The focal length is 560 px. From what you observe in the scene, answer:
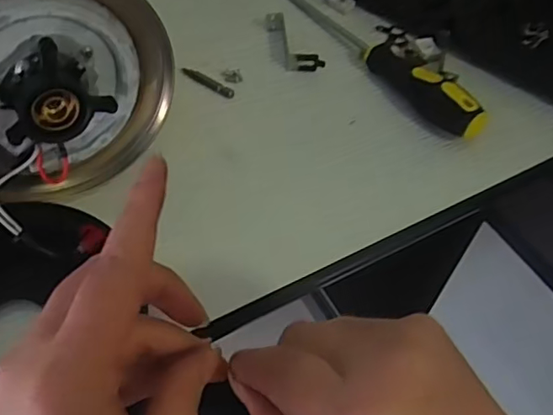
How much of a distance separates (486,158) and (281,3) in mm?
219

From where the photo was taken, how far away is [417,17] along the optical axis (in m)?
0.471

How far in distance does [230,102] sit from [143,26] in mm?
110

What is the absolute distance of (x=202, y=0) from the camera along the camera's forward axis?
472mm

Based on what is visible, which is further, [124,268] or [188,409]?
[188,409]

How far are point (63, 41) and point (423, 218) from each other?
24.0cm

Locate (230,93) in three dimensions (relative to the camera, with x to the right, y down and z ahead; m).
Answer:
(-0.035, -0.085, 0.413)

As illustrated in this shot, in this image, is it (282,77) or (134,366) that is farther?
(282,77)

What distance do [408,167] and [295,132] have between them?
0.084m

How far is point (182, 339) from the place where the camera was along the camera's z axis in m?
0.222

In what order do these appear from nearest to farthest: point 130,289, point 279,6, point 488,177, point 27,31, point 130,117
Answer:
point 130,289 < point 27,31 < point 130,117 < point 488,177 < point 279,6

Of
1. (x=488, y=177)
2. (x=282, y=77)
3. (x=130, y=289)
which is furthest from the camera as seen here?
(x=282, y=77)

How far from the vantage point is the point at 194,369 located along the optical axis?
8.18 inches

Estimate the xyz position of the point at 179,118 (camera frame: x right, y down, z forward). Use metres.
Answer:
(-0.069, -0.064, 0.397)

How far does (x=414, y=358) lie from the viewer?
182 millimetres

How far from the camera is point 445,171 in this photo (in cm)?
38.5

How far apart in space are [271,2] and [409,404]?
391mm

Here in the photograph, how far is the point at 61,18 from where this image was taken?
10.97 inches

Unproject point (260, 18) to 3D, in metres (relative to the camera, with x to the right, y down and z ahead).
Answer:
(-0.013, -0.159, 0.466)

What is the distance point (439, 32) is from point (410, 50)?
28 mm

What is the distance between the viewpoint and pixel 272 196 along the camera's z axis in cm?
37.2

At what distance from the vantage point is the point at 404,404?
17.2 centimetres
